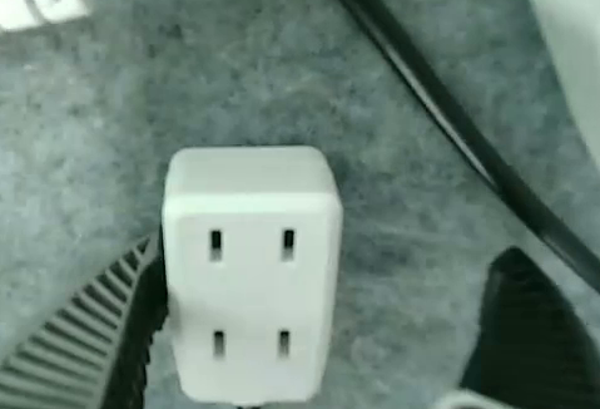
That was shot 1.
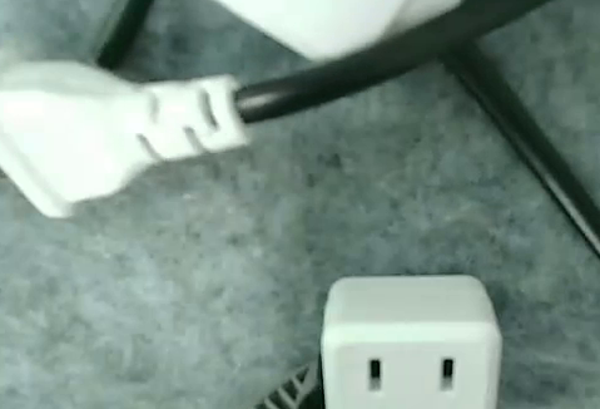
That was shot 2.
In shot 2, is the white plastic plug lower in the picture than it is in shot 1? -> yes
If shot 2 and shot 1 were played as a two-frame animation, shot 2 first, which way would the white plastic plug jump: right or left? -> left
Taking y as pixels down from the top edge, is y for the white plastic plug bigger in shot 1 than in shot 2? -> no
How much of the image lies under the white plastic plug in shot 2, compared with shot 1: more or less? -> less
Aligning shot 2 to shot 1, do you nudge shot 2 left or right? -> left
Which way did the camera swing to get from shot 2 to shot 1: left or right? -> right
